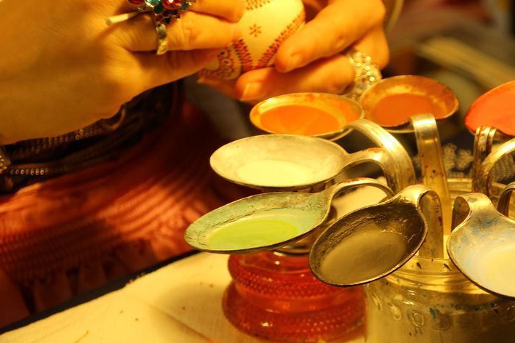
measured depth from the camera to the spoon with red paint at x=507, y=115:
30.0 inches
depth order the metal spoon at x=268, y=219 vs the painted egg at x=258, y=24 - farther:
The painted egg
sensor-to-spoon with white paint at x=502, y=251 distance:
26.2 inches
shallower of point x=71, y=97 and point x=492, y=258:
Point x=492, y=258
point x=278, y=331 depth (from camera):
32.0 inches
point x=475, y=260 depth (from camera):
26.0 inches
